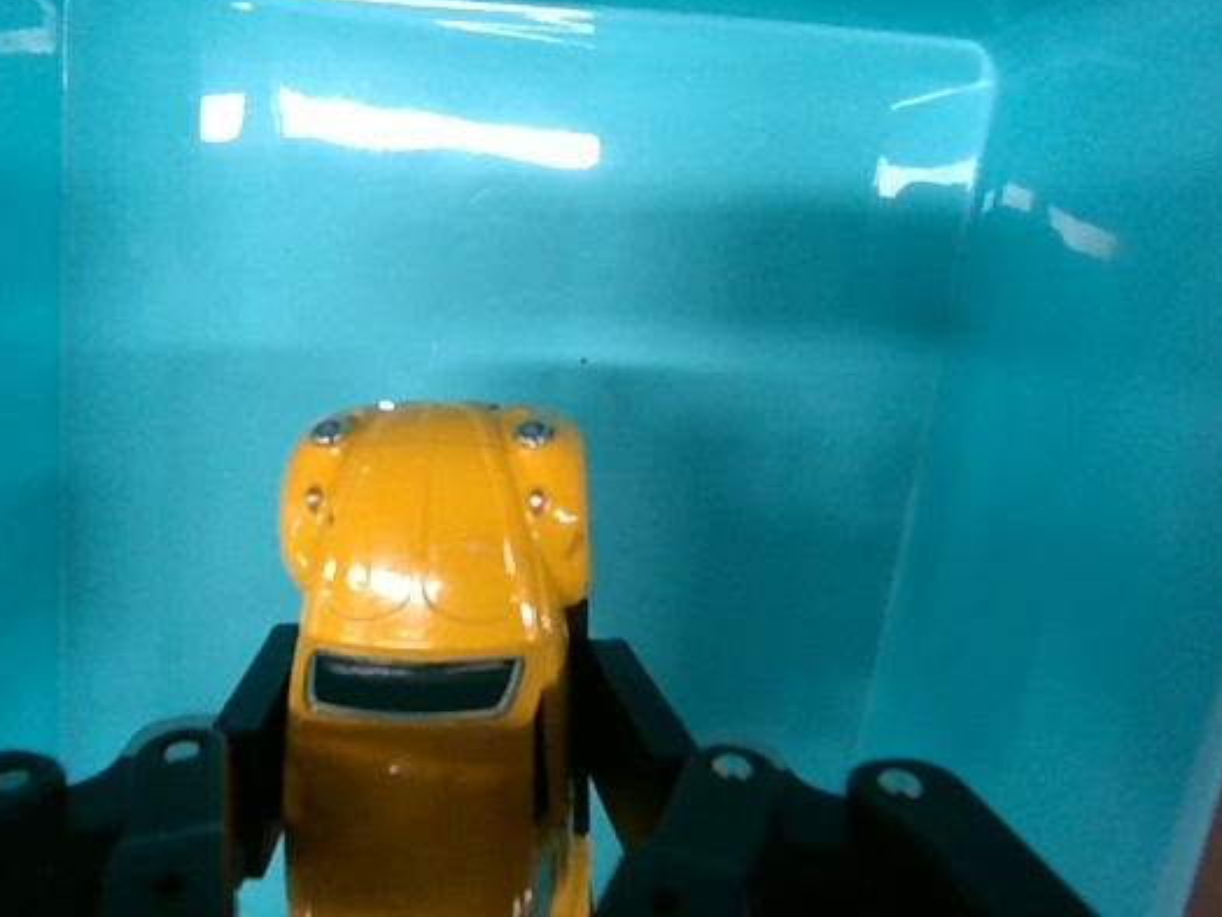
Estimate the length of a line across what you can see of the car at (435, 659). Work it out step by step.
Actual span ≈ 3.9 cm
Opposite edges: (292, 659), (567, 659)
Span in the image = 567 - 292 = 275 px
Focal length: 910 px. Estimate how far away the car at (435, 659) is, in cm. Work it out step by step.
Depth = focal length · actual span / span in the image = 910 · 3.9 / 275 = 12.9 cm
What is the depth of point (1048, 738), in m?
0.164
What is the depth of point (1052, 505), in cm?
17.0
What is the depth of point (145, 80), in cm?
22.0
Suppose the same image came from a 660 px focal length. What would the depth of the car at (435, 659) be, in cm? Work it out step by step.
Depth = focal length · actual span / span in the image = 660 · 3.9 / 275 = 9.4 cm
